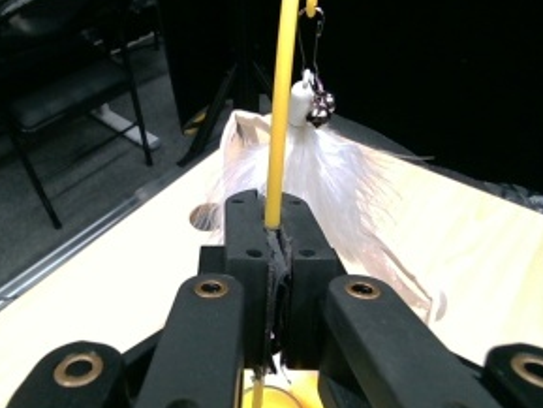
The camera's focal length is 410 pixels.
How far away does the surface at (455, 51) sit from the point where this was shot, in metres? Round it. About 1.11 metres from the camera.
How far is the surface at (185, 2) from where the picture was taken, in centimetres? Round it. Looks like 126 centimetres.
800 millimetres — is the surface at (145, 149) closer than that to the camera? nope
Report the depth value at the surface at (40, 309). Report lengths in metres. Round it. Somewhere near 0.42 metres.
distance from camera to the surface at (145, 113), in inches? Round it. The surface at (145, 113) sits about 74 inches away.
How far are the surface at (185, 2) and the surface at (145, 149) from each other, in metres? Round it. Approximately 0.57 metres.
